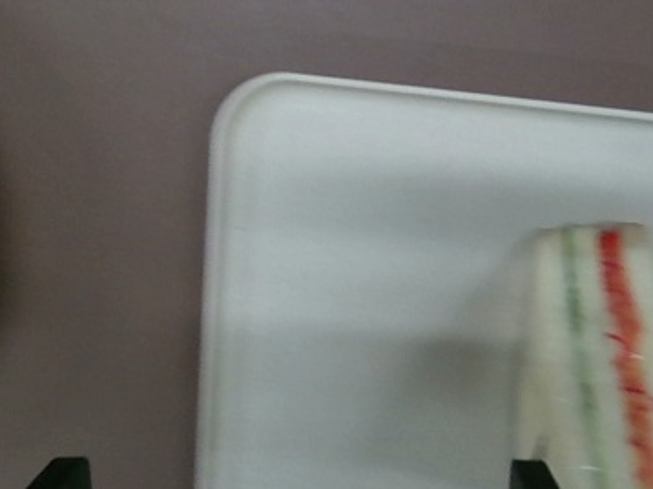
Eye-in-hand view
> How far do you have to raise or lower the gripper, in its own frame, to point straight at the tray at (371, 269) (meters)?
up 0.008
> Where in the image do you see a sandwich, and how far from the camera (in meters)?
(610, 380), 0.279 meters
